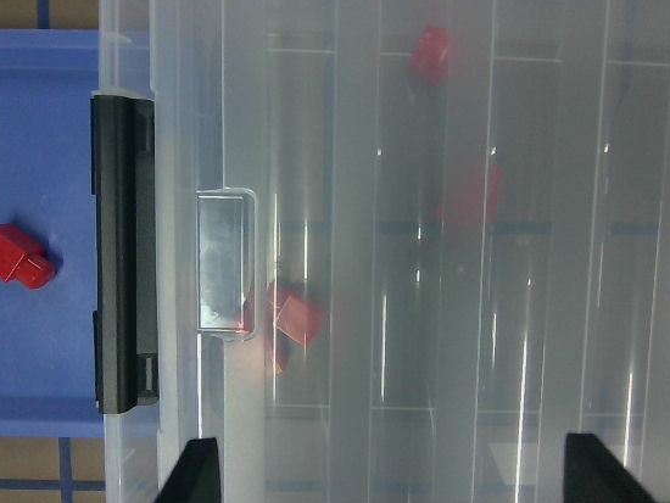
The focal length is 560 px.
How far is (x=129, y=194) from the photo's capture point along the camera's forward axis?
31.0 centimetres

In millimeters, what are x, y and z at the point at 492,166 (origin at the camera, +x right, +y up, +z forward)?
(79, 43, 281)

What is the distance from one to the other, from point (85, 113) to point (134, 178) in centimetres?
19.6

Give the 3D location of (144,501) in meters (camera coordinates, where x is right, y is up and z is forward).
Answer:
(-0.112, -0.147, 0.335)

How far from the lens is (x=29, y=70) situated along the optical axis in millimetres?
460

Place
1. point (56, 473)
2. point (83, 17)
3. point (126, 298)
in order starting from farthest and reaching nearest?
point (56, 473) > point (83, 17) > point (126, 298)

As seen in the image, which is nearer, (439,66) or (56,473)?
(439,66)

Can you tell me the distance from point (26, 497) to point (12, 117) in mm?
335

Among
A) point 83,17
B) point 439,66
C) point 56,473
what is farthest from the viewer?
point 56,473

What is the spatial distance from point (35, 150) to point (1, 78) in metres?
0.063

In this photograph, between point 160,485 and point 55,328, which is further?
point 55,328

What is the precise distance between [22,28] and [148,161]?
25.2cm

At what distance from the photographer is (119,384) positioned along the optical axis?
0.316m

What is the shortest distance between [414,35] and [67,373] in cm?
40.8

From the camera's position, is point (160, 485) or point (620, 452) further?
point (160, 485)

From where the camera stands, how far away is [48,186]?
47.5 centimetres

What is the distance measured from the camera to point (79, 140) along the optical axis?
0.469 metres

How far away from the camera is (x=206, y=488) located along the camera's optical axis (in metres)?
0.133

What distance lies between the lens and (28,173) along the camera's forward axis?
474 millimetres

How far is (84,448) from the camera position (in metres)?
0.505

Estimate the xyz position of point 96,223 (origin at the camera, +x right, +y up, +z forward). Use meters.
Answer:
(-0.129, 0.015, 0.309)

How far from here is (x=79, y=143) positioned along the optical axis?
469 millimetres

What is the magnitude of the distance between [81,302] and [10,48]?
210 millimetres
